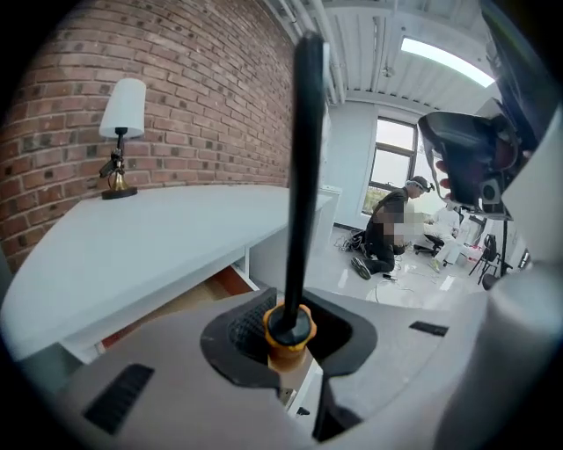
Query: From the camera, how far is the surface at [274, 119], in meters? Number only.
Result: 1.094
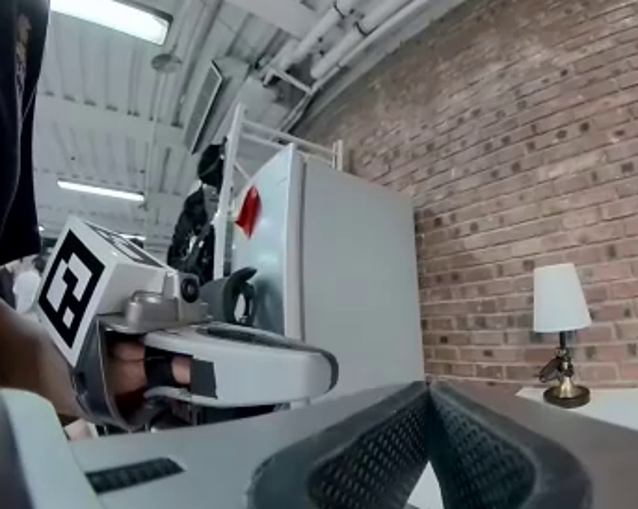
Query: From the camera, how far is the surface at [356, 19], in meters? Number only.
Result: 1.430
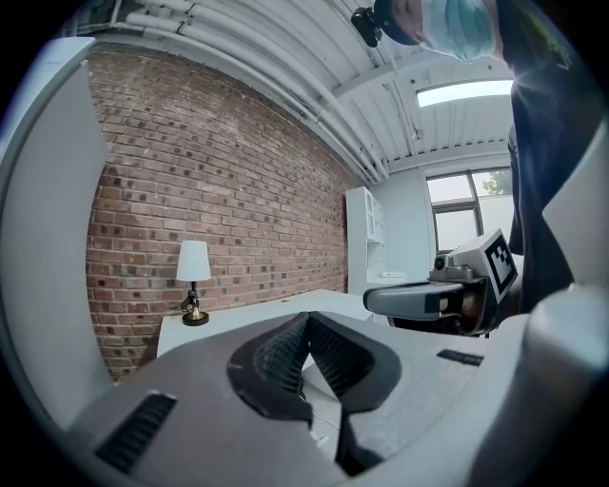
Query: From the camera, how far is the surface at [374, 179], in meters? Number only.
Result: 2.724
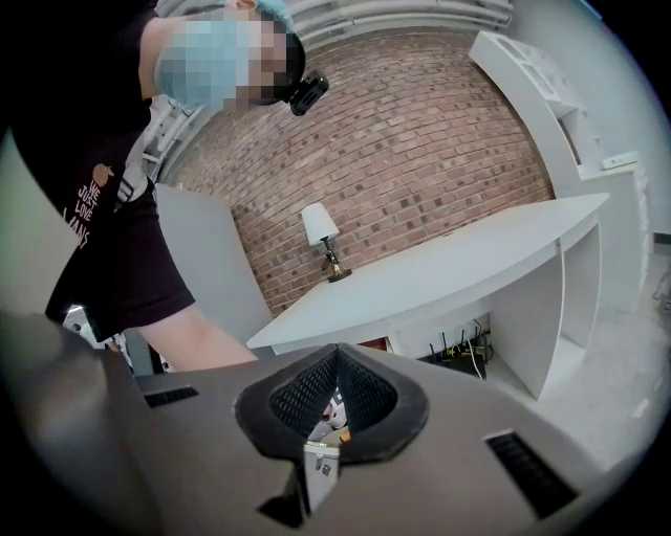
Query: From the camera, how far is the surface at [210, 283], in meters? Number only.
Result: 0.648
